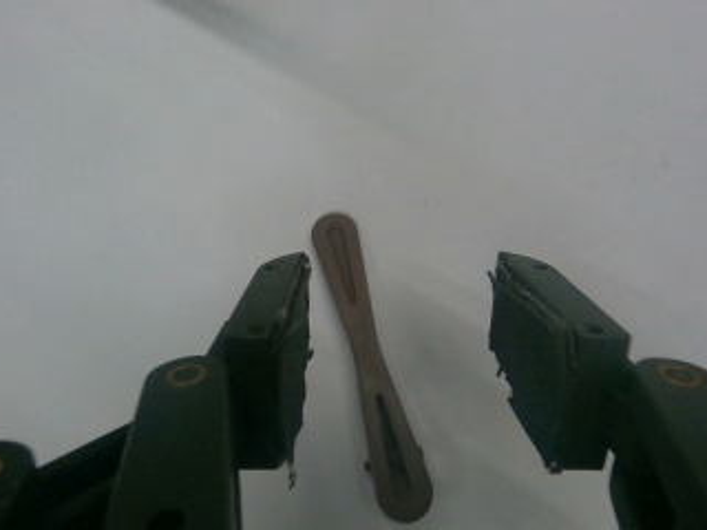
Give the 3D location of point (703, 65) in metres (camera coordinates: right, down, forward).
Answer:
(0.110, -0.063, 0.148)

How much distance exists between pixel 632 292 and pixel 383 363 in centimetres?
7.5

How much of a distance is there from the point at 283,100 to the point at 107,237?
0.069 metres

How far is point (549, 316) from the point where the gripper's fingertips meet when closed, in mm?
41

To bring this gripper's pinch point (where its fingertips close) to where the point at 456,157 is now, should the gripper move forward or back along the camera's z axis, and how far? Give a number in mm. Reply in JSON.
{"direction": "forward", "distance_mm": 34}

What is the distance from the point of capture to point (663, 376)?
0.216 feet

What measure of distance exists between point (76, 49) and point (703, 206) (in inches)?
8.12

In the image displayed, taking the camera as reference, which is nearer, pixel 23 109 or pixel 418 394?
pixel 418 394

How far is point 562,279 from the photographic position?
0.088m

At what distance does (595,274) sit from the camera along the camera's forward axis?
0.454 feet

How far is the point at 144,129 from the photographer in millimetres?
153

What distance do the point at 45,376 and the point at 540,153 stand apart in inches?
6.29

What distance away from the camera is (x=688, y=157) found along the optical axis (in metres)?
0.143

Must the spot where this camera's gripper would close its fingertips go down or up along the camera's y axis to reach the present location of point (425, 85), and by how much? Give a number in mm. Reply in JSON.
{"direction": "up", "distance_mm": 64}

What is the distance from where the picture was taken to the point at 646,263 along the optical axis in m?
0.139

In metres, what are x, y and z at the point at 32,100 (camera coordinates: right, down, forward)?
(-0.105, -0.054, 0.158)

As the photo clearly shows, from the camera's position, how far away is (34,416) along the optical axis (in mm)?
135

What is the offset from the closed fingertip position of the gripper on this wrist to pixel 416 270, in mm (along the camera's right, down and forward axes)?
(8, -5, 27)

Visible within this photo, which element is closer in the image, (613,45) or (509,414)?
(509,414)

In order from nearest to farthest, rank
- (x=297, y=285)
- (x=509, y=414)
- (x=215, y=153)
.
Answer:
(x=297, y=285), (x=509, y=414), (x=215, y=153)

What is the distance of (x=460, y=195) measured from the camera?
0.144 meters

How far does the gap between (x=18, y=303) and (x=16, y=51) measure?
0.285 feet

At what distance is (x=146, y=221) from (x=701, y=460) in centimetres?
14.2

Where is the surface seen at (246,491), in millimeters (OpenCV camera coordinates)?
(-29, 61, 129)

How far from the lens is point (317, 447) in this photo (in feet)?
0.427

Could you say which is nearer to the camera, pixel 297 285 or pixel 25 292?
pixel 297 285

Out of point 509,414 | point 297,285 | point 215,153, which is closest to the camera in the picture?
point 297,285
